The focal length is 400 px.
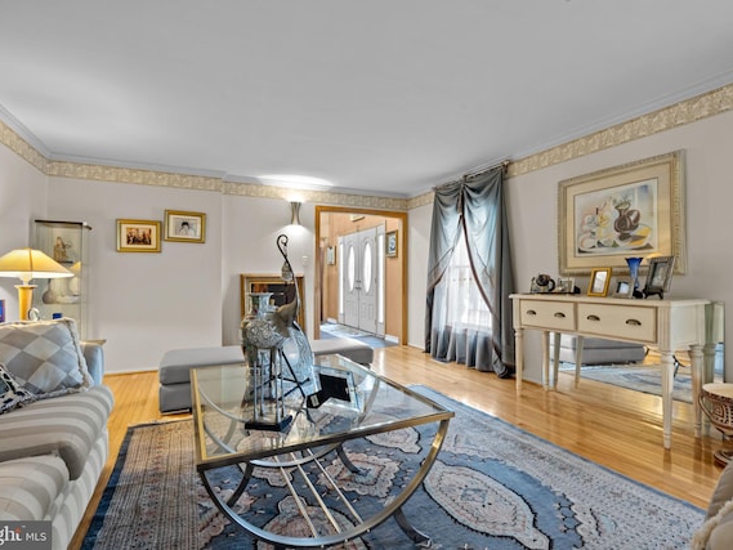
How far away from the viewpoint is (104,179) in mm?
4390

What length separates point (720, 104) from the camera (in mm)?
2520

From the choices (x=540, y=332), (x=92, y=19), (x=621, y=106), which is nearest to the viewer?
(x=92, y=19)

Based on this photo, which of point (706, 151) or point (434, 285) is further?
point (434, 285)

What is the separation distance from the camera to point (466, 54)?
2.29 m

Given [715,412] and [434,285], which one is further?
[434,285]

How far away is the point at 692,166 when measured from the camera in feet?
8.77

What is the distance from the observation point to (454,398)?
11.2 feet

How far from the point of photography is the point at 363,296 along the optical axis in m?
7.97

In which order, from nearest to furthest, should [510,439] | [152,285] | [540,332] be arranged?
[510,439] < [540,332] < [152,285]

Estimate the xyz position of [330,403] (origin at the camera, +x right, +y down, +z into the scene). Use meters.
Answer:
(-0.16, 0.56, 1.75)

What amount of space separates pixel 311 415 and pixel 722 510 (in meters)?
1.27

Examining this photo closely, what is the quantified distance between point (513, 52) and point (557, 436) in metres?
2.37

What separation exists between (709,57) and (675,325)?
1581 millimetres

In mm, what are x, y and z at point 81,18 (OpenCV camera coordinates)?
(-1415, -1275, 2011)

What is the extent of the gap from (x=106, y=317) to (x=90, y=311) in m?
0.16

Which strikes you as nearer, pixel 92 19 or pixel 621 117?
pixel 92 19

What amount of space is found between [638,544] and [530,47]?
2.41 meters

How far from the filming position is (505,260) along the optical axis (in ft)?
13.5

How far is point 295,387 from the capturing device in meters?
1.86

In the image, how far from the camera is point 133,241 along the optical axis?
447cm

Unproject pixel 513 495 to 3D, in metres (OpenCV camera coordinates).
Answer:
(0.69, 1.04, 1.86)

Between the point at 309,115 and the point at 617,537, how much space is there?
10.4 feet
